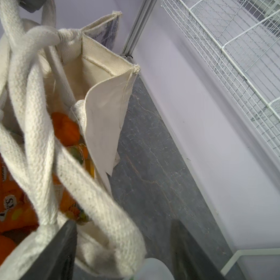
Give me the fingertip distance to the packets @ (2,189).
Around 248 mm to the packets @ (2,189).
